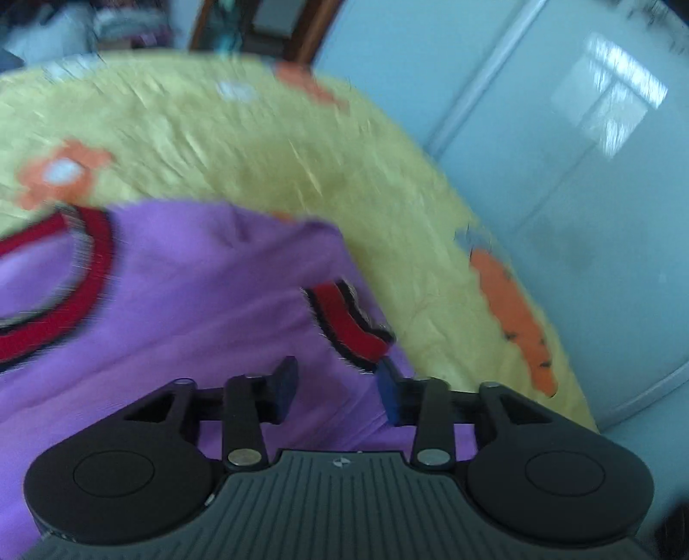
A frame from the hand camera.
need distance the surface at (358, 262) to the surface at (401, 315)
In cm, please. about 5.6cm
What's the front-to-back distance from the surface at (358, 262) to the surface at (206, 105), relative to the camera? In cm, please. about 6.1cm
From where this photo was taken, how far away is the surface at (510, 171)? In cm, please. about 58.6cm
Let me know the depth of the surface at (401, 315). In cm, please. about 25.3cm
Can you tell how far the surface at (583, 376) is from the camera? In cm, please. about 51.3cm
